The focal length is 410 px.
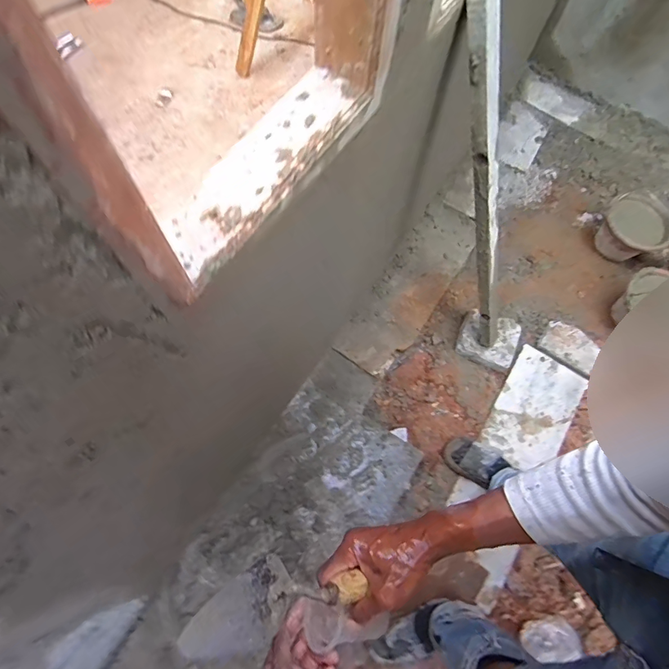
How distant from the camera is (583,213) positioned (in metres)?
1.888

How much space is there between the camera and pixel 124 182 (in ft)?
0.988

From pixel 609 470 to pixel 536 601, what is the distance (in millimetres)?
1186

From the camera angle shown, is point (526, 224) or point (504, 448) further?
point (526, 224)

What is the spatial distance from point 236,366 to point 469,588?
997 millimetres

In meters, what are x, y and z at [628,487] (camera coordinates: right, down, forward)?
(0.276, 0.144, 0.388)

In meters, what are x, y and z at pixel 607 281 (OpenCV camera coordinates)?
(1.155, -0.222, 1.746)

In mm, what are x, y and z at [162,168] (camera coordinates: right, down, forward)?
(-802, -776, 1927)

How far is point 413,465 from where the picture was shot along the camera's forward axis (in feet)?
4.155

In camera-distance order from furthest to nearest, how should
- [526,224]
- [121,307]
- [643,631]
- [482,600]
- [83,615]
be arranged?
[526,224], [482,600], [83,615], [643,631], [121,307]

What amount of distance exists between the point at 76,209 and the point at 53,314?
0.265ft

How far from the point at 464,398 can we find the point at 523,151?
1.237 meters

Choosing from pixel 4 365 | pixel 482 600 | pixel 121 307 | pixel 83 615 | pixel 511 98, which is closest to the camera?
pixel 4 365

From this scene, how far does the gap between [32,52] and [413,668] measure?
1.511 m

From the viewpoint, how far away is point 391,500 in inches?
48.86

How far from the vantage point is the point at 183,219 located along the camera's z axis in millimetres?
515

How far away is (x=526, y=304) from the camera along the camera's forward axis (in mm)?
1683

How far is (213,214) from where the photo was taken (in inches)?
19.90

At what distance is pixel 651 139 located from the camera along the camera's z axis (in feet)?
6.645

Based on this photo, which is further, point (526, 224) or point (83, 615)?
point (526, 224)

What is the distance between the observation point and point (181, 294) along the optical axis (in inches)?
17.35

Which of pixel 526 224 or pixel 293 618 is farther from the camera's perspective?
pixel 526 224

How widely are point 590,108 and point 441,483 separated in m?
1.995
